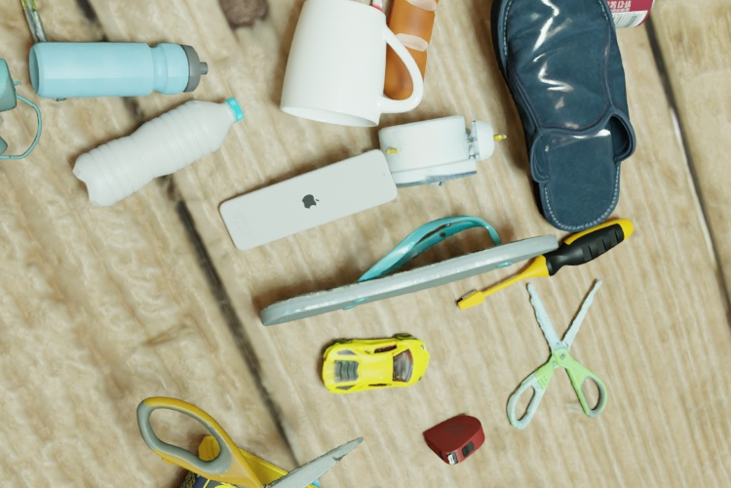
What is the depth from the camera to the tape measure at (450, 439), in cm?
84.7
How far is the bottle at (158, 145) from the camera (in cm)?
70.4
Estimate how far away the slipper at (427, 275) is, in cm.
78.7
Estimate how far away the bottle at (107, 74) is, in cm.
67.8
